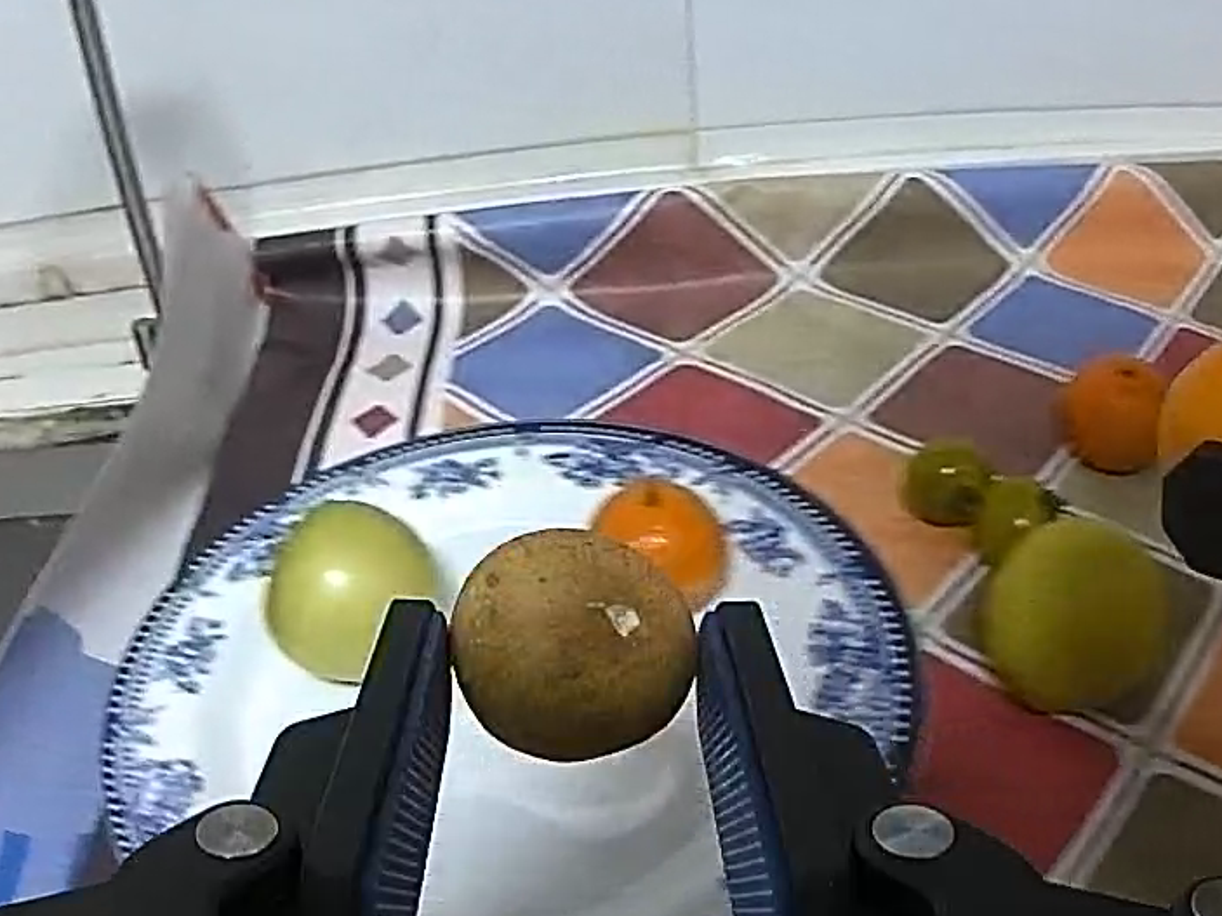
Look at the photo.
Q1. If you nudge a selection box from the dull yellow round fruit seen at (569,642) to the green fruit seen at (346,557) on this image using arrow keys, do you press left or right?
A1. left

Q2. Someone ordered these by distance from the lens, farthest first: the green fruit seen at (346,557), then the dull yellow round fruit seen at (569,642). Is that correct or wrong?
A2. correct

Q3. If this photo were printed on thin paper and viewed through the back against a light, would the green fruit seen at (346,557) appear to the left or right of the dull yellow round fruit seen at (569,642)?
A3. right

